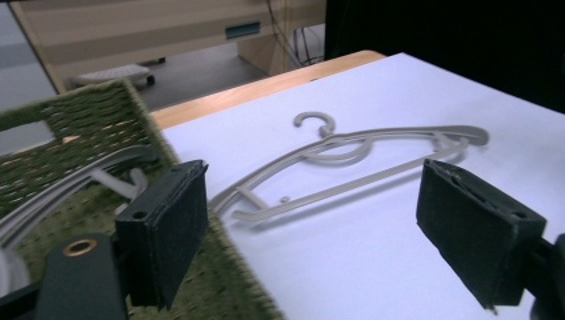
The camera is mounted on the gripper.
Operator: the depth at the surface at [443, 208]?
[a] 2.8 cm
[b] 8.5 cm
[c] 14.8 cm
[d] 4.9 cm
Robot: [b] 8.5 cm
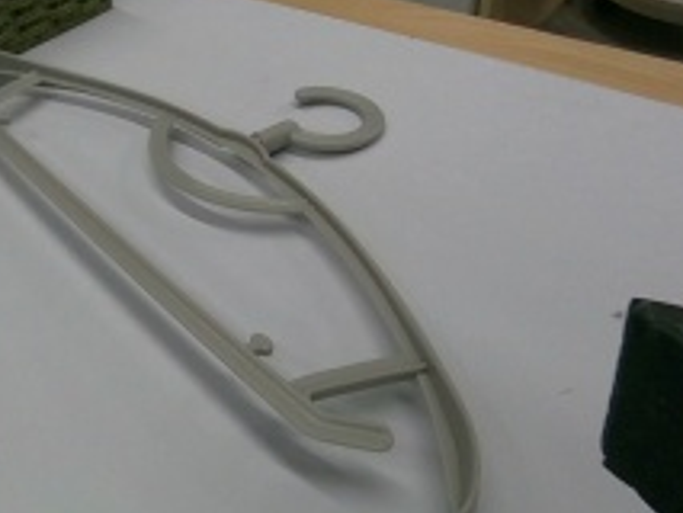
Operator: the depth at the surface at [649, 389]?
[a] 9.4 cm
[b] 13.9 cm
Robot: [a] 9.4 cm
